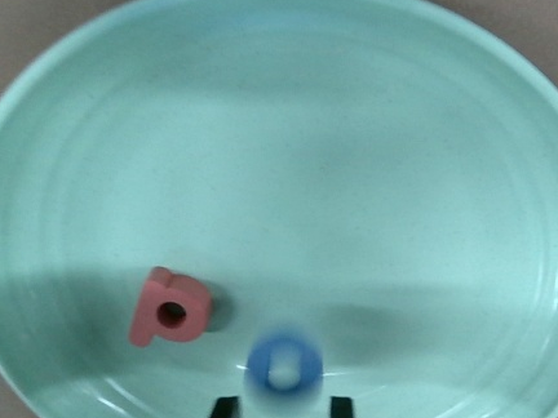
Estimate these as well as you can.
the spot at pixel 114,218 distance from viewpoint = 16.4 cm
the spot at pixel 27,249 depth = 16.0 cm
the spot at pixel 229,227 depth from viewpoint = 16.3 cm
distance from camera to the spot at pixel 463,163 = 14.6 cm
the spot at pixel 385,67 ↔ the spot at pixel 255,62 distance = 3.5 cm
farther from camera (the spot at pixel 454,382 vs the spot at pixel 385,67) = the spot at pixel 454,382
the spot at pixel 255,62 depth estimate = 13.6 cm
